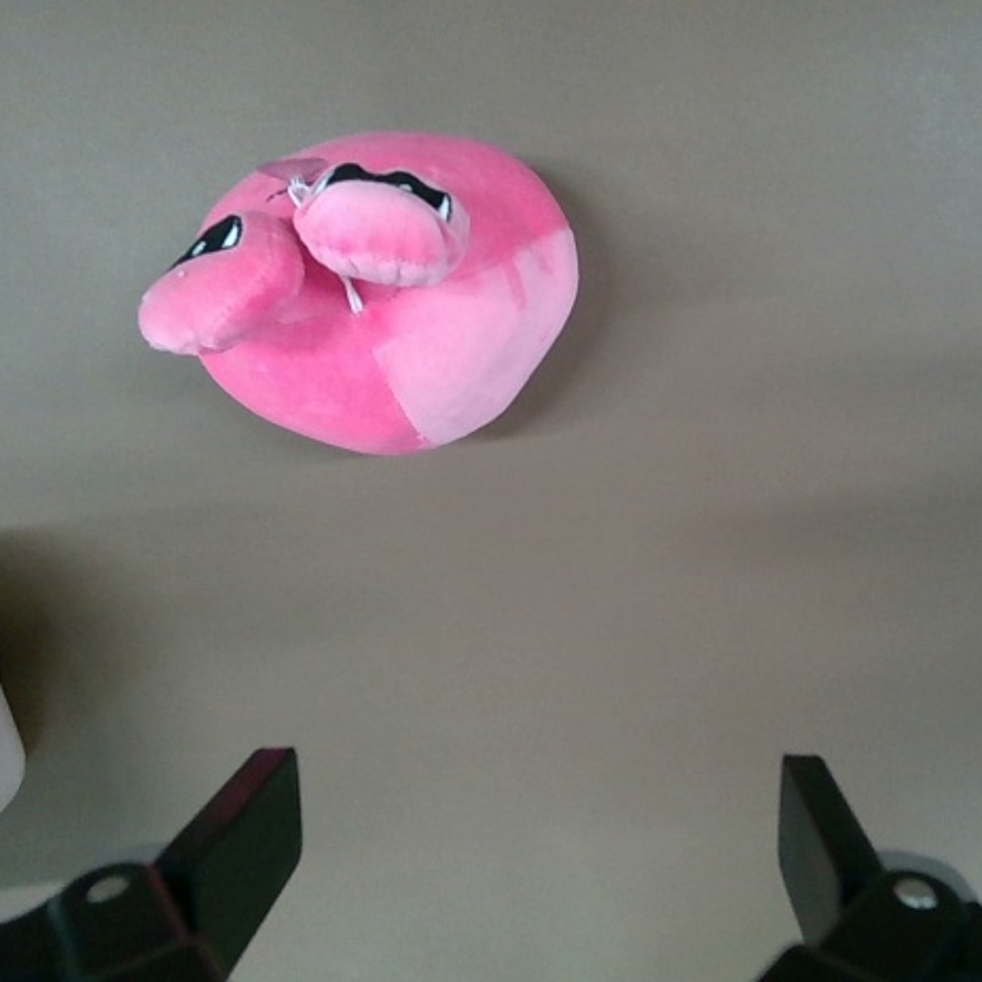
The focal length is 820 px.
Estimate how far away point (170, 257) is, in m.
0.46
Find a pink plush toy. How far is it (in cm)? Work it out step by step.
Pixel: (392, 326)
Opposite edges: (235, 188), (525, 377)
Span in the image = sqrt((525 - 235)^2 + (377 - 188)^2) = 346 px
Real span ≈ 14.8 cm
Distance = focal length * real span / span in the image = 820 * 14.8 / 346 = 35.1 cm
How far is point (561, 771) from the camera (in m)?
0.55
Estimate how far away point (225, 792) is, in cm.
12.9
